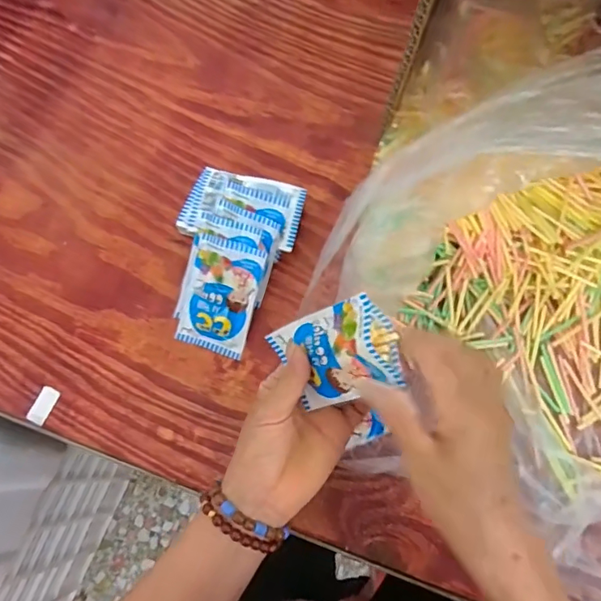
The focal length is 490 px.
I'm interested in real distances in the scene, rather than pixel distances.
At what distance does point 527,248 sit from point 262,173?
10.63 inches

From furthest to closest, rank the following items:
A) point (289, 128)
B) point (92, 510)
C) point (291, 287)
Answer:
point (92, 510) → point (289, 128) → point (291, 287)

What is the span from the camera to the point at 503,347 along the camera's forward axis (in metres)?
0.443

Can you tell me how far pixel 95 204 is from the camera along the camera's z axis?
50.6cm

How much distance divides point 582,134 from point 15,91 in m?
0.576

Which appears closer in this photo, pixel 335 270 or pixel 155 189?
pixel 335 270

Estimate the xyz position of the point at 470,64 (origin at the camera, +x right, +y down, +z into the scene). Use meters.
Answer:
(0.146, -0.202, 0.417)

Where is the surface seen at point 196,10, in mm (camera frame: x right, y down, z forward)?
(-123, -344, 579)

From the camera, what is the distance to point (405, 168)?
15.00 inches

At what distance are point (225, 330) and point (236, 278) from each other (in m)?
0.050

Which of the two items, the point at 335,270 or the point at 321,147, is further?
the point at 321,147

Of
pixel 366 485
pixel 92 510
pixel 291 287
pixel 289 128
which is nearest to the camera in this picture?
pixel 366 485

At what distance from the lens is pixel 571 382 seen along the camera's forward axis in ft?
1.439

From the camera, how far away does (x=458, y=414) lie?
26.4 centimetres

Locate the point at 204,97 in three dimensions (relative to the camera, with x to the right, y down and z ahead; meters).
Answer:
(-0.107, -0.226, 0.545)

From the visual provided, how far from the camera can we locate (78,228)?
19.52 inches

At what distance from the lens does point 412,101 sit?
437 millimetres

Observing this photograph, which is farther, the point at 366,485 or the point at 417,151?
the point at 366,485

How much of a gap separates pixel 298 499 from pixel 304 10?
543mm

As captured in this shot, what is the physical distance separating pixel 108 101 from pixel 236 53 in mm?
154

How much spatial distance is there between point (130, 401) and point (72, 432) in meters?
0.057

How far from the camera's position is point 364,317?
29.5 cm

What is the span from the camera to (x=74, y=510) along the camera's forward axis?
2.696 ft
